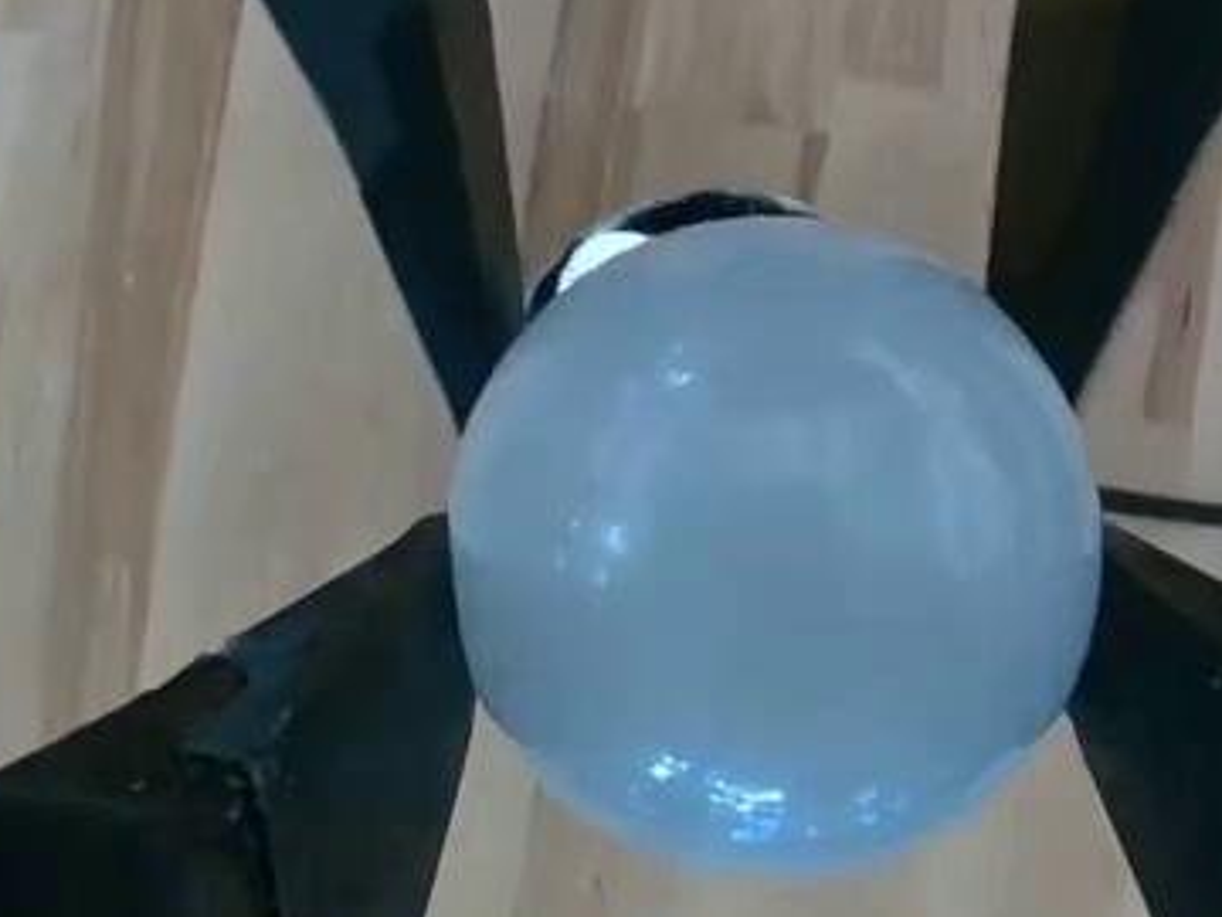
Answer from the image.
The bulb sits 8.5 centimeters from the camera.
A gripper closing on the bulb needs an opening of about 5.4 centimeters.
